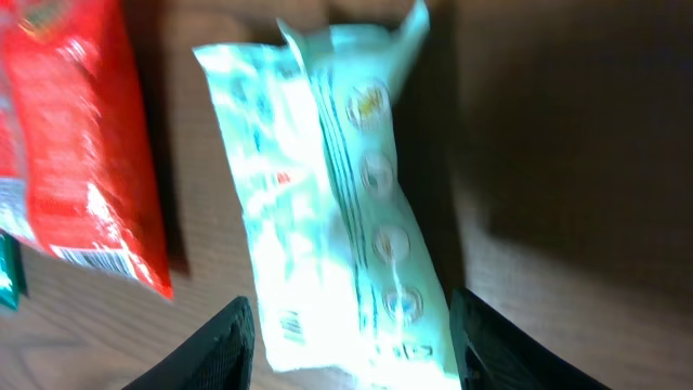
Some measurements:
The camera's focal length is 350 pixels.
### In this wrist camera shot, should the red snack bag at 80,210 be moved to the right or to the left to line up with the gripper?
right

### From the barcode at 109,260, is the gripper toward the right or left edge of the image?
right

